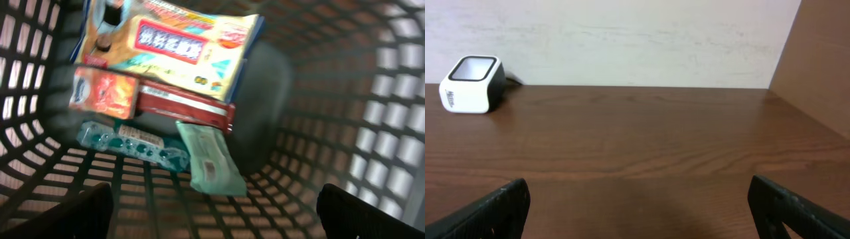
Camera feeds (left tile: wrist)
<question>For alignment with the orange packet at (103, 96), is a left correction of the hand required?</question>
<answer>yep</answer>
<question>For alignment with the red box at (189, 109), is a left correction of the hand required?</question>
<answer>yep</answer>
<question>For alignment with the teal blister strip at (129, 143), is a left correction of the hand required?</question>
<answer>yep</answer>
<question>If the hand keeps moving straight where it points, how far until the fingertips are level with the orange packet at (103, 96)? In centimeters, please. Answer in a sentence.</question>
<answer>Along where the gripper points, the separation between its tips and the orange packet at (103, 96) is 19.2 centimeters.</answer>
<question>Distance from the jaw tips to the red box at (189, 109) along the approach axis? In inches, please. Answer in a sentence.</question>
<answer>The remaining forward travel before the fingers are even with the red box at (189, 109) is 9.3 inches.</answer>
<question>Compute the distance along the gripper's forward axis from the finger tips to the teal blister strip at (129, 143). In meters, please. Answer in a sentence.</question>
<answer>The approach-axis offset between the TCP and the teal blister strip at (129, 143) is 0.167 meters.</answer>
